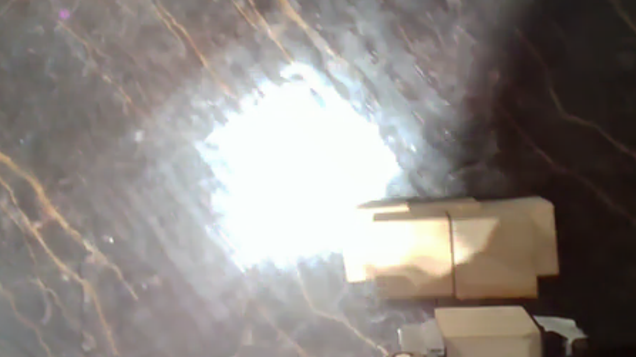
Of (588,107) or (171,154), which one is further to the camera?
(171,154)

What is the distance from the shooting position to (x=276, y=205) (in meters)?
0.305

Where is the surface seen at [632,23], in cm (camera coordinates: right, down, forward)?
(14.0, -6.9, 28.0)

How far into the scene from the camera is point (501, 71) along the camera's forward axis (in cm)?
28.8

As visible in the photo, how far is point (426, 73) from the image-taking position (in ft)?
0.961

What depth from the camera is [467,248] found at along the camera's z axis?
9.43 inches

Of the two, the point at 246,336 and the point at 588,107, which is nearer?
the point at 588,107

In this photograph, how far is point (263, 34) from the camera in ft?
0.989

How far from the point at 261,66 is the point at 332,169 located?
5.8 cm

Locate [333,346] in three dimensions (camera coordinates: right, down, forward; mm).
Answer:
(7, 80, 306)

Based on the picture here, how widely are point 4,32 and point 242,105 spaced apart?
11.6 centimetres

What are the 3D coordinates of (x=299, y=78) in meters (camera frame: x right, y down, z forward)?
(-0.008, -0.046, 0.301)

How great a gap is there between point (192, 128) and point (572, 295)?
7.61 inches

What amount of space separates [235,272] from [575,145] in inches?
6.65

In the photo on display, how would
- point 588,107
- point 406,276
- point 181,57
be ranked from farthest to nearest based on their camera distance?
1. point 181,57
2. point 588,107
3. point 406,276

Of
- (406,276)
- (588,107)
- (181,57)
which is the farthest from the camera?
(181,57)

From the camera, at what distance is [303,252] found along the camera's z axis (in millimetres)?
305

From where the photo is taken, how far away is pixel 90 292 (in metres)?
0.319

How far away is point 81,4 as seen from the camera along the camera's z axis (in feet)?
1.023

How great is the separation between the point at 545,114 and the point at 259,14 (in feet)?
0.454

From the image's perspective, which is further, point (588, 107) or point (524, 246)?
point (588, 107)

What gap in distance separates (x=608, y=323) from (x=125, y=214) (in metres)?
0.232

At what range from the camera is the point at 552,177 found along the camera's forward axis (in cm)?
28.8
